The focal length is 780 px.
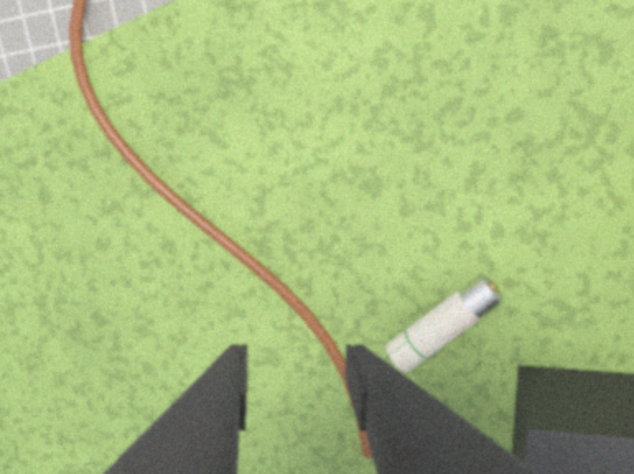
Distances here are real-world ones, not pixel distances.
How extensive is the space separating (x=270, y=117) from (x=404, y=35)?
0.199ft

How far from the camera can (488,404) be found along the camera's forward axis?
338mm

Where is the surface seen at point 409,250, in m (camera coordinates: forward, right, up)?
(0.324, 0.037, -0.006)

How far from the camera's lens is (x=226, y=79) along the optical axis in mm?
317

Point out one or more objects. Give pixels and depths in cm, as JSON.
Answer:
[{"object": "block", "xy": [621, 445], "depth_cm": 27.6}, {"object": "battery", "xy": [445, 323], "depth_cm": 31.6}]

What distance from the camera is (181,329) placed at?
1.163 feet

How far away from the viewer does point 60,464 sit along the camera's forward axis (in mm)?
391

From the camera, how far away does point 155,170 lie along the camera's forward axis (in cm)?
33.4

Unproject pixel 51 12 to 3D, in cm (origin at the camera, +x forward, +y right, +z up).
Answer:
(32.4, -11.1, 9.4)

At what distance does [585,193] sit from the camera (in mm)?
305

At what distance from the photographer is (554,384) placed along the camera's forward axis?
313 millimetres

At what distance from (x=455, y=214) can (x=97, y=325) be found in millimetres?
172

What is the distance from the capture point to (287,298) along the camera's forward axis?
0.33 metres
